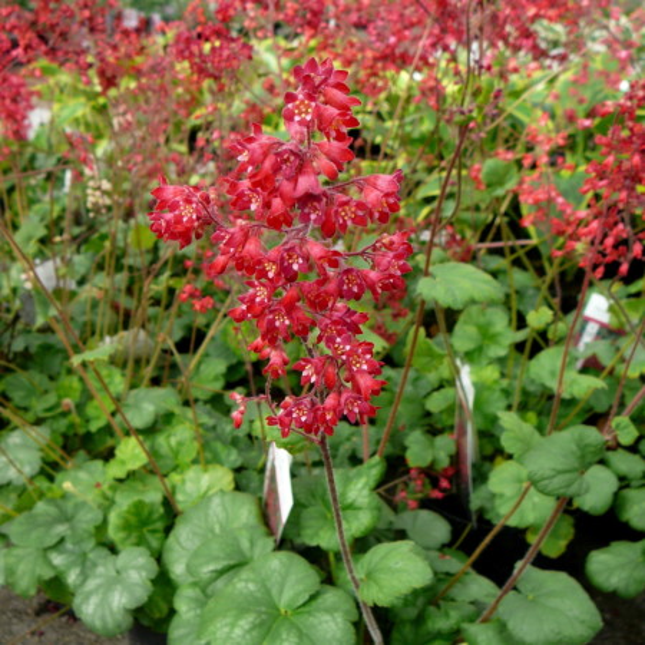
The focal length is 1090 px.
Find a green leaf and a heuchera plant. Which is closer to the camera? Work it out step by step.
Green leaf: at (215, 529), depth ≈ 58.1 cm
Heuchera plant: at (301, 251), depth ≈ 39.9 cm
Compare the depths: 39.9 < 58.1
Closer to the camera: heuchera plant
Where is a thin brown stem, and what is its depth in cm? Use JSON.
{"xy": [526, 559], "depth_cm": 54.0}
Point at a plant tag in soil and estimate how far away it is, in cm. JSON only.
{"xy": [465, 430], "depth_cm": 64.6}
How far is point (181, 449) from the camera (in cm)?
65.4
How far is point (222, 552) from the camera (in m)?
0.55
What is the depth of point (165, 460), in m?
0.66
